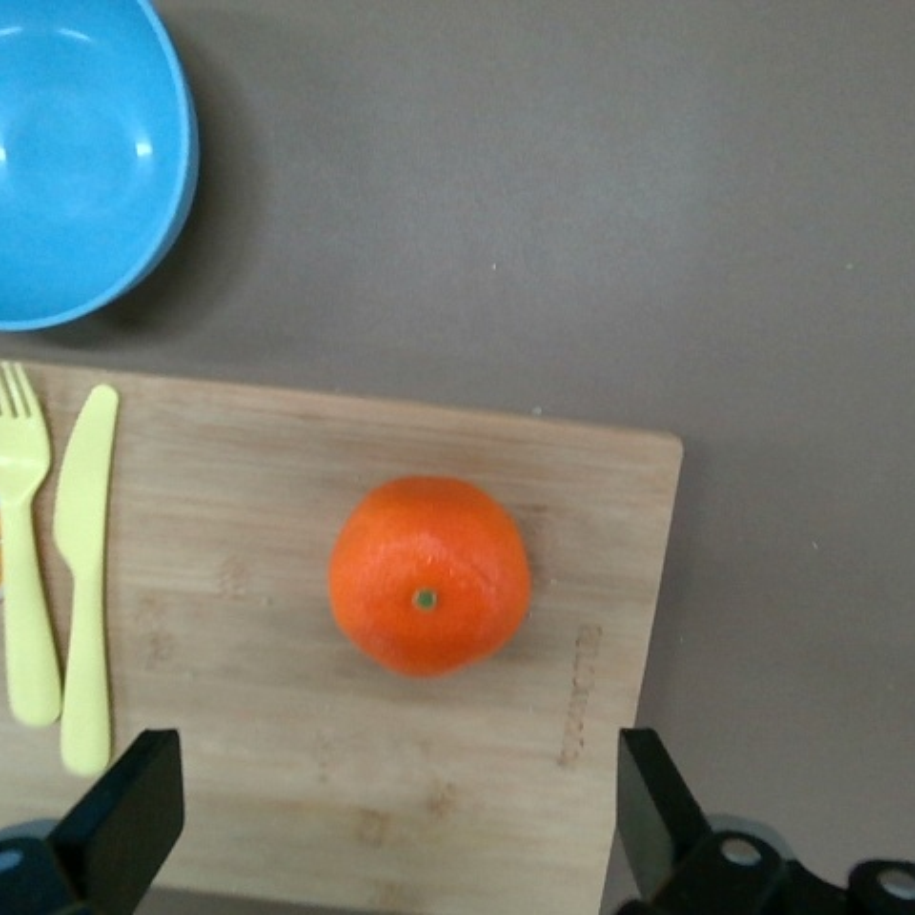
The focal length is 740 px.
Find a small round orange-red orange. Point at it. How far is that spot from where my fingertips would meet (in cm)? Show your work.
Where the fingertips would meet: pixel (401, 744), depth ≈ 16.4 cm
Small round orange-red orange: pixel (427, 576), depth ≈ 25.3 cm
Forward = object depth - fingertip depth = 25.3 - 16.4 = 8.9 cm
Right of the fingertips ≈ 0.3 cm
Down from the fingertips ≈ -2.4 cm
Straight-line distance = sqrt(forward^2 + right^2 + down^2) = sqrt(8.9^2 + 0.3^2 + (-2.4)^2) = 9.2 cm
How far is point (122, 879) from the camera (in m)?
0.123
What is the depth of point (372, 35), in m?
0.287
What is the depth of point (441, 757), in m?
0.329
